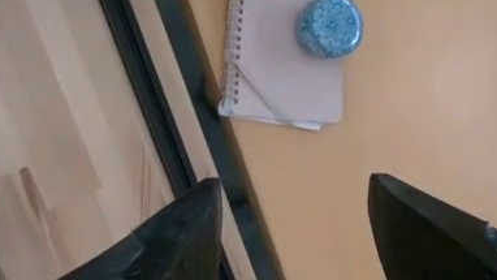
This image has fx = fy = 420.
How far off is the notebook from whoever took this picture in inches?
16.6 inches
